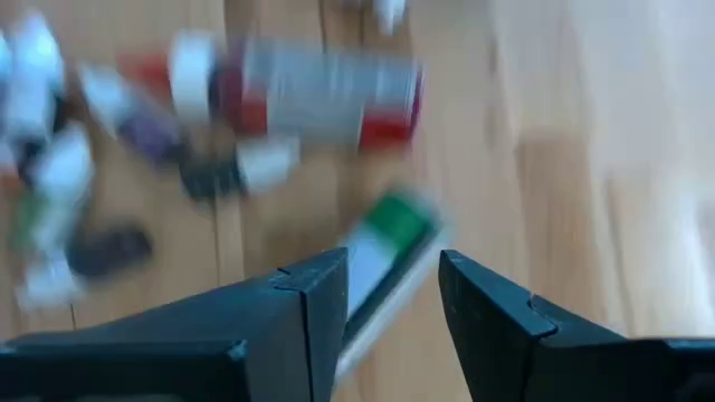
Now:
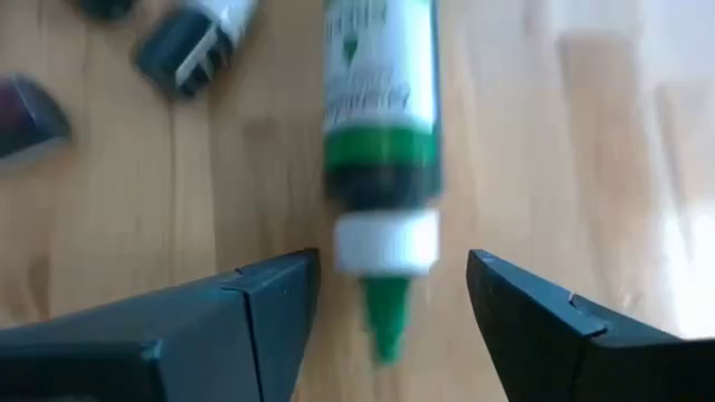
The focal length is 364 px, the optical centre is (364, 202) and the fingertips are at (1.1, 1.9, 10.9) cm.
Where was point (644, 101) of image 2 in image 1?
[592, 193]
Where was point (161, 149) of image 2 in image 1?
[208, 242]
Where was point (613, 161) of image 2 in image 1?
[563, 243]
